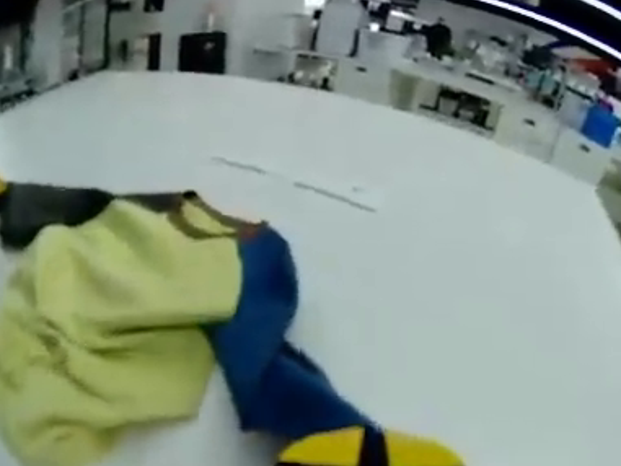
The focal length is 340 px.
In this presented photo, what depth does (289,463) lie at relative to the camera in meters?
0.08

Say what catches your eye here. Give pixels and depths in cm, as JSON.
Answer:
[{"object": "garment", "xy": [140, 315], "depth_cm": 24.6}]

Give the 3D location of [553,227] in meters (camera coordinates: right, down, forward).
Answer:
(0.410, -0.020, 0.480)

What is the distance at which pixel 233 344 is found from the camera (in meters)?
0.25

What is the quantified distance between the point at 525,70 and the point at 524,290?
6.26 m

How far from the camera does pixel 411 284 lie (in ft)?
1.10

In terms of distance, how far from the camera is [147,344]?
0.785ft

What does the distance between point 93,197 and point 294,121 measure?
1.568ft

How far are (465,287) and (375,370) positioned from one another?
15.4 centimetres

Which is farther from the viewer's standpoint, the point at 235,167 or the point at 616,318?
the point at 235,167

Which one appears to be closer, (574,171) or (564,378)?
(564,378)

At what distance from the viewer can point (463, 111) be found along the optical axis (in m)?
4.43

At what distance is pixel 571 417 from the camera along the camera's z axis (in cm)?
20.1

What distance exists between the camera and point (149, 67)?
3030 mm

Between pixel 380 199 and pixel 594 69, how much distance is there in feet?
22.79

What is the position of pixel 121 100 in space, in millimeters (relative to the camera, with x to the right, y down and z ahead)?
(-622, -437, 931)

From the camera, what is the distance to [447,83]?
2.12 meters

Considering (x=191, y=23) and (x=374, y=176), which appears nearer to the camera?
(x=374, y=176)
